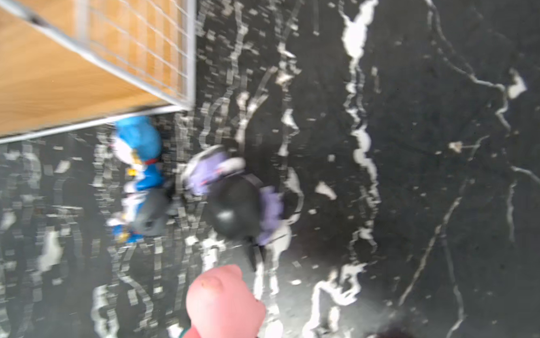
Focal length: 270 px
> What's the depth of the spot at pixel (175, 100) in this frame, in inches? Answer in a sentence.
The spot at pixel (175, 100) appears at a camera distance of 6.5 in.
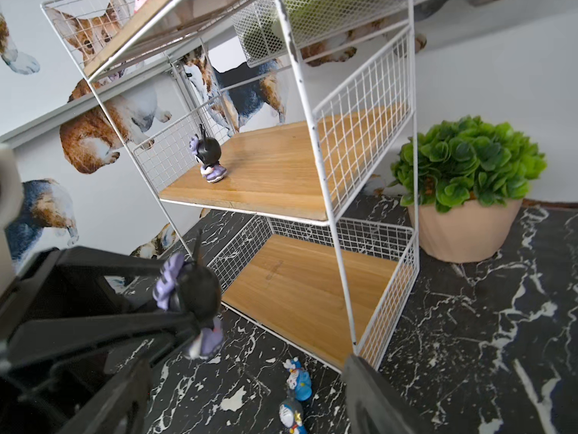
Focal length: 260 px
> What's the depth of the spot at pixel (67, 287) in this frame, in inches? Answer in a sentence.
The spot at pixel (67, 287) appears at a camera distance of 4.9 in.
